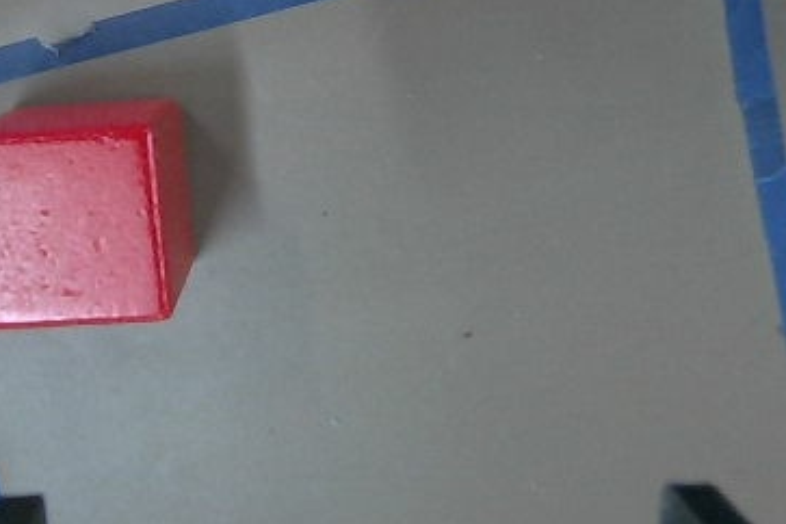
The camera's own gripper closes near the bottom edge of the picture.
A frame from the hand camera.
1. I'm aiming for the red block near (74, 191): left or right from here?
left
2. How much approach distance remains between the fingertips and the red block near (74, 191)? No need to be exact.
8 cm
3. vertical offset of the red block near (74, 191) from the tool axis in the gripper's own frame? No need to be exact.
up 4 cm
